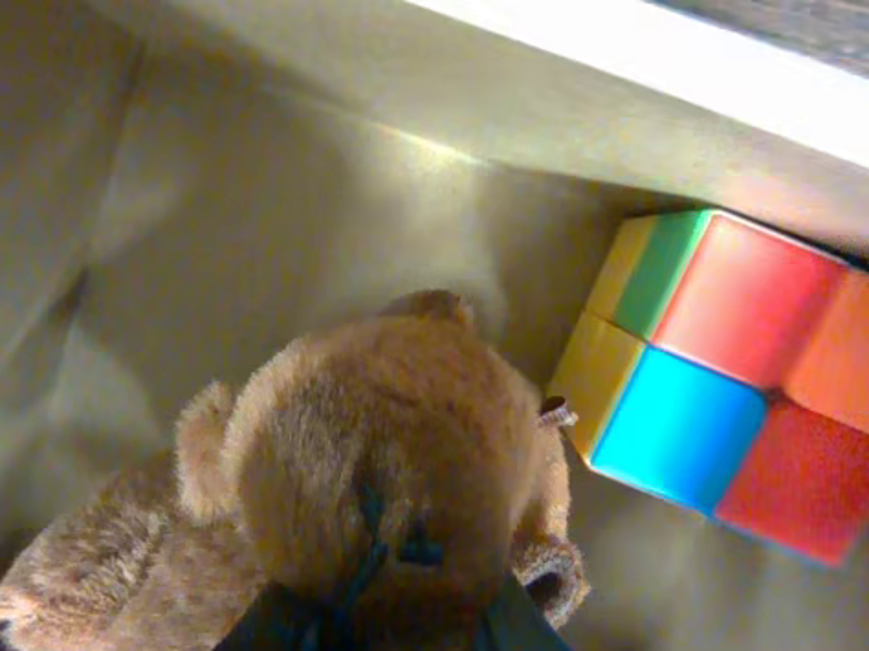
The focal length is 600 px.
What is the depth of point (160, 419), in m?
0.171
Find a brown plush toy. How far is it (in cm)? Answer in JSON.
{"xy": [389, 409], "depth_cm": 7.9}
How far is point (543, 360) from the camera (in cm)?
15.7
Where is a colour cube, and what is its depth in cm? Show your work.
Position in the image: (759, 369)
Edges: (701, 511), (816, 249)
Size in pixels = sqrt((816 - 701)^2 + (511 - 249)^2) = 286 px
Actual size: about 4.9 cm
Depth = focal length * actual size / size in pixels = 600 * 4.9 / 286 = 10.3 cm
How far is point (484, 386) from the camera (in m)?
0.088
